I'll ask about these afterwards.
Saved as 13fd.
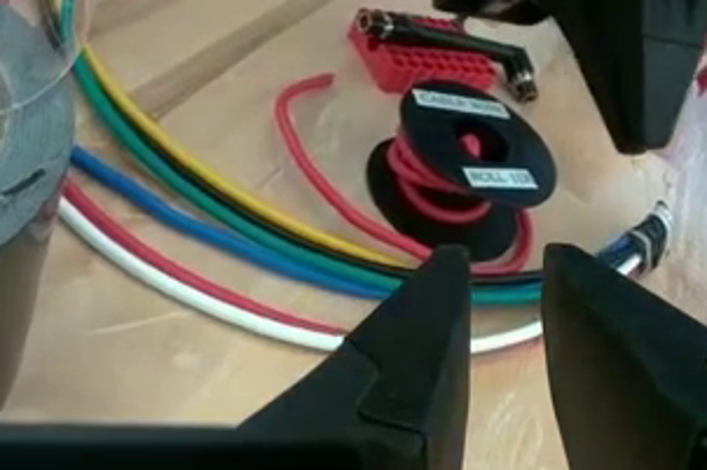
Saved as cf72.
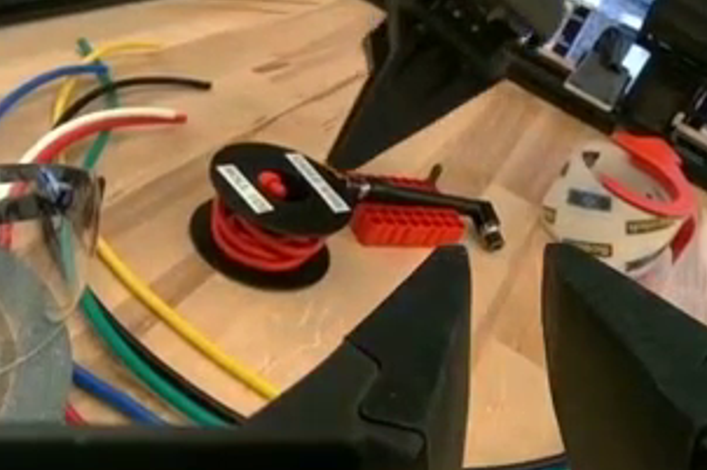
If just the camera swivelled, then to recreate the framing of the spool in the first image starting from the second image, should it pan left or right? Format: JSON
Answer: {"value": "left"}
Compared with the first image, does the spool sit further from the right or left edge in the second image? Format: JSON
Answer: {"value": "right"}
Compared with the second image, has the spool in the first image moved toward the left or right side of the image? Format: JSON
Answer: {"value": "right"}
